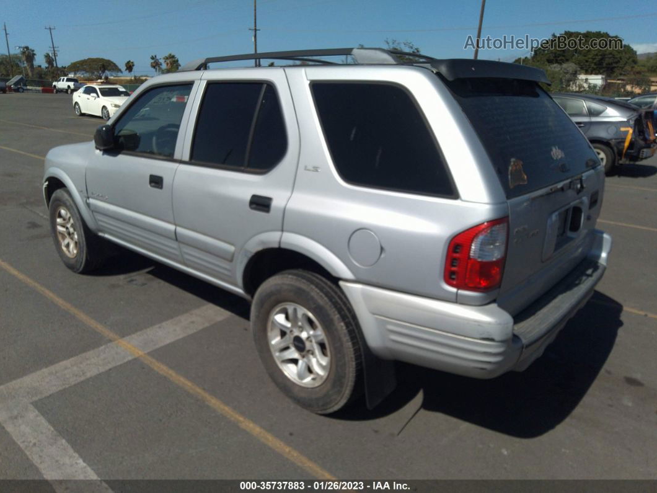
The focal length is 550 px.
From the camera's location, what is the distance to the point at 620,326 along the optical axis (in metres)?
4.34

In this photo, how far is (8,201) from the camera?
813cm

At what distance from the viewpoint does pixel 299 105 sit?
310cm

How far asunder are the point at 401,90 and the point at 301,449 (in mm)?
1918

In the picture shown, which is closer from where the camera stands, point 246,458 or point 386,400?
point 246,458

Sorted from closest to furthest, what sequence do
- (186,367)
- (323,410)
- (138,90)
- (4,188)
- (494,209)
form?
(494,209) < (323,410) < (186,367) < (138,90) < (4,188)

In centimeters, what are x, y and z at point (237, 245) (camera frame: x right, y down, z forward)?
(-56, -1, 337)

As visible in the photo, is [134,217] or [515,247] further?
[134,217]

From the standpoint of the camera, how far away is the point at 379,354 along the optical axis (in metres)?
2.79

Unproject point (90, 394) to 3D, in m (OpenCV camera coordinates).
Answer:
(-1.43, 0.89, 3.31)

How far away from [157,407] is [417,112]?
2.21 meters

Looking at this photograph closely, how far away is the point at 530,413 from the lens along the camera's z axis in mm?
3221

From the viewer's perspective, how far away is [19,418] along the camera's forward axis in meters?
3.07

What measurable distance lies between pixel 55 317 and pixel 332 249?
271 cm

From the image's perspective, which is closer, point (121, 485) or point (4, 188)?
point (121, 485)

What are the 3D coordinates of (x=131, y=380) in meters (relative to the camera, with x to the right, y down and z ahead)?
(-1.25, 0.85, 3.48)

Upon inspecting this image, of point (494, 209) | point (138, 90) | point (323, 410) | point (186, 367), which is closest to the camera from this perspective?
point (494, 209)

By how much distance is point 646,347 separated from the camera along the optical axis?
4012 mm

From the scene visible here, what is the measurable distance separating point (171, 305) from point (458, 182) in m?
2.95

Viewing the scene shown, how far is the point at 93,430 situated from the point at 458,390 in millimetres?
2153

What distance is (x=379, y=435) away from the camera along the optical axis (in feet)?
9.86

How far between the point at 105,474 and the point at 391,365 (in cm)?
154

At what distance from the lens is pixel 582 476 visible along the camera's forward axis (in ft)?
8.92
